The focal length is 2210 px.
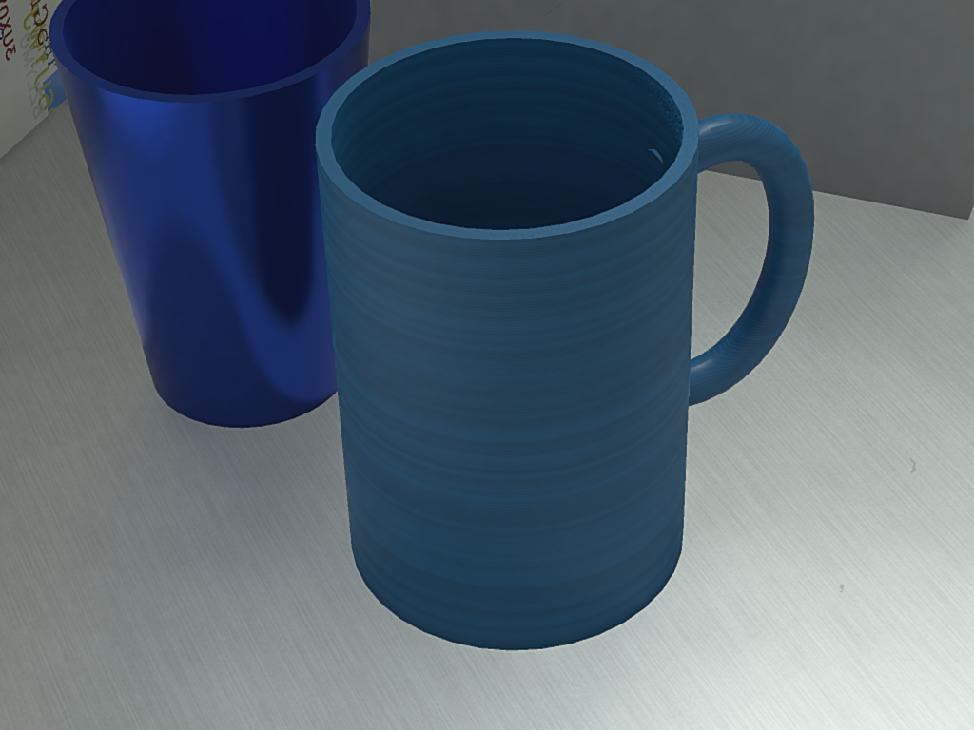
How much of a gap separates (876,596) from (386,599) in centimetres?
10.5

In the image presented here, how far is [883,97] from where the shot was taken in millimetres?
568

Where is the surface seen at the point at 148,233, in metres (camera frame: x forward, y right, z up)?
(0.485, -0.074, 0.029)

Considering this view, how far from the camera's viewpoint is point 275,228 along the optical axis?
482 mm

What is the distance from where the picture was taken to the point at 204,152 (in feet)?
1.52

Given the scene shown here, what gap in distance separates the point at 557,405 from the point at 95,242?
203 millimetres

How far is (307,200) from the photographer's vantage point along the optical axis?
0.48m

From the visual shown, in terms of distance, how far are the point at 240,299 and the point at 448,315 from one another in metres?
0.10

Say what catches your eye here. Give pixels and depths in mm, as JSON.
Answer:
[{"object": "cup", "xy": [215, 186], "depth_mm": 470}]

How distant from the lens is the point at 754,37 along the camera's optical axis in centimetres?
57.2

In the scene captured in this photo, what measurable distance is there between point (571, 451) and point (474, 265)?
50 mm

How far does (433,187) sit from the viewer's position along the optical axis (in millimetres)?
471

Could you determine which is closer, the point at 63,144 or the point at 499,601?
the point at 499,601

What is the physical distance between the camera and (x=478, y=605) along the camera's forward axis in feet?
1.50

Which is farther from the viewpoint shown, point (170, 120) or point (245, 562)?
point (245, 562)

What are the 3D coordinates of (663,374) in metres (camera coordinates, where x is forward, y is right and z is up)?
(0.437, 0.035, -0.002)

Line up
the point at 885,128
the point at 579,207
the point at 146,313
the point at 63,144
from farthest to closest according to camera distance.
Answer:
the point at 63,144, the point at 885,128, the point at 146,313, the point at 579,207

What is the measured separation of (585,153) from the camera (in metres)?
0.47
